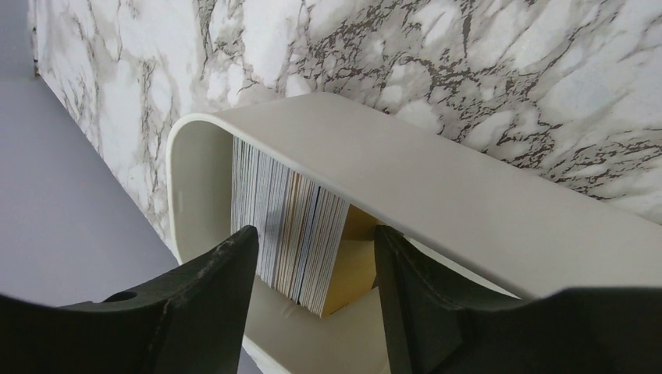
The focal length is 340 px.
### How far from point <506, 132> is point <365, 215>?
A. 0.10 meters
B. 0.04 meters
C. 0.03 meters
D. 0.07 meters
D.

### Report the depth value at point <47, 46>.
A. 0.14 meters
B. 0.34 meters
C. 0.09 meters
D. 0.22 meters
B.

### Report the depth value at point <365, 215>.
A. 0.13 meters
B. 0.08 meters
A.

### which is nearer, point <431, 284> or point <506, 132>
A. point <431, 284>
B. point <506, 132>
A.

